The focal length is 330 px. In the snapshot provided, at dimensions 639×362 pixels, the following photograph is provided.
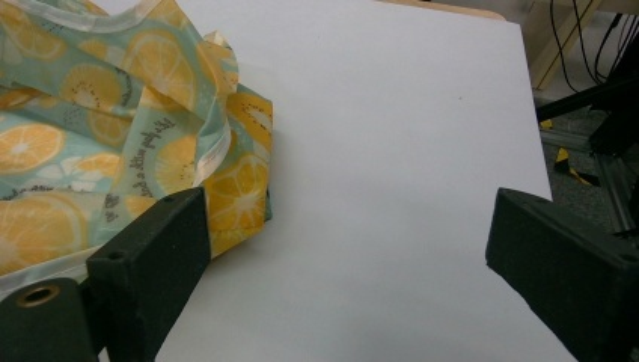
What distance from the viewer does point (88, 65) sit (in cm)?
19.3

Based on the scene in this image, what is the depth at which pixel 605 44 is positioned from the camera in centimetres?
128.9

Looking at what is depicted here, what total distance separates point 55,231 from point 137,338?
3.72 inches

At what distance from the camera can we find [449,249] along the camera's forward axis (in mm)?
176

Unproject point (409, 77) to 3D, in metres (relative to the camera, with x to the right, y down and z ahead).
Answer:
(0.076, -0.087, 0.277)

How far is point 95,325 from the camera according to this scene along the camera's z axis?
0.061 metres

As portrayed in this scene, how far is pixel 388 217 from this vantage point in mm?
188

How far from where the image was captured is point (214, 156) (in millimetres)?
131

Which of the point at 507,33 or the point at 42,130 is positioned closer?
the point at 42,130

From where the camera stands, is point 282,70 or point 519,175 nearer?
point 519,175

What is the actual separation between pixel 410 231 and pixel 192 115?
5.24 inches

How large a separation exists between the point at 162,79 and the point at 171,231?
0.112 metres

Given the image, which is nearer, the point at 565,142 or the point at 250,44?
the point at 250,44

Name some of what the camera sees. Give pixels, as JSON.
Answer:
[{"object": "bag", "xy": [113, 151]}]

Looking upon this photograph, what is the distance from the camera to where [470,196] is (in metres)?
0.199

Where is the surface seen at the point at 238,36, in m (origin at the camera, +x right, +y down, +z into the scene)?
(-0.078, -0.139, 0.317)

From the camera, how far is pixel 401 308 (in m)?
0.156

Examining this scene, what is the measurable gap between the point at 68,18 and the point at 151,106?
0.065 m
